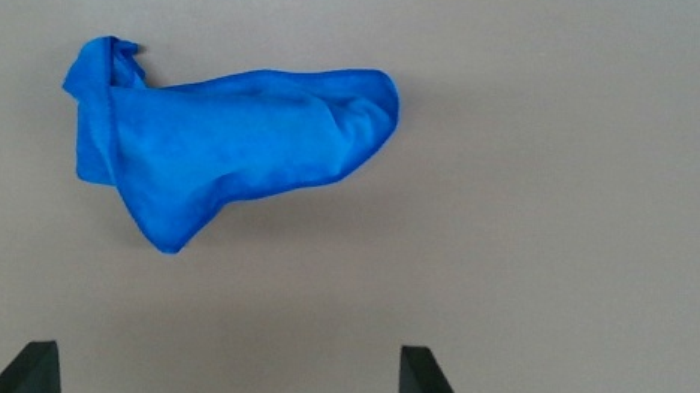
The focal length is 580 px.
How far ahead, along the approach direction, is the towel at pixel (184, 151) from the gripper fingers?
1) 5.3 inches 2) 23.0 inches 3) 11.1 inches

3)

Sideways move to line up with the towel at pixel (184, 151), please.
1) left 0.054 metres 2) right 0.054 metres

1)

